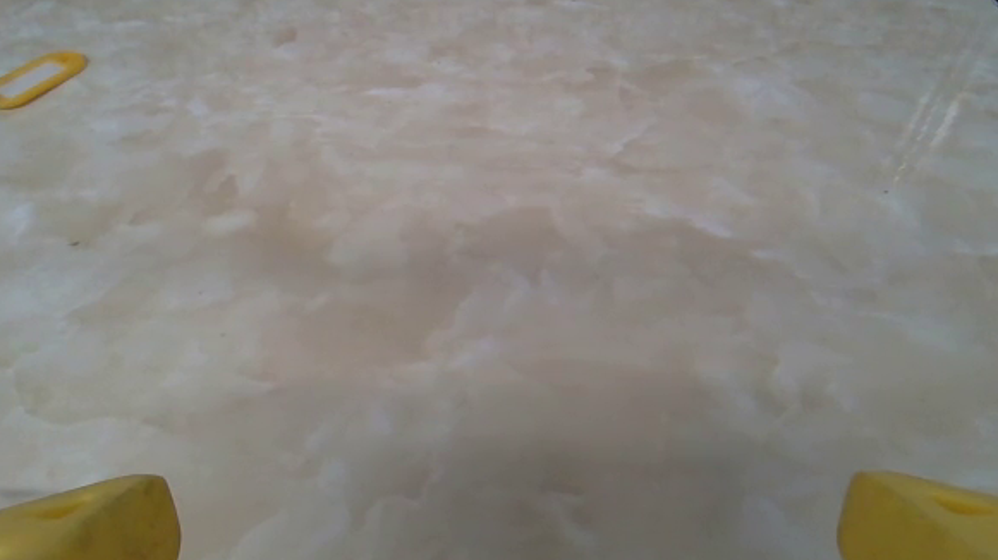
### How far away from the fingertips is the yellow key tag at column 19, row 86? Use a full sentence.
The distance separating the yellow key tag at column 19, row 86 from the fingertips is 32.4 cm.

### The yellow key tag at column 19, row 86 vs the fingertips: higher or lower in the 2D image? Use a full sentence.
In the 2D image, the yellow key tag at column 19, row 86 appears higher than the fingertips.

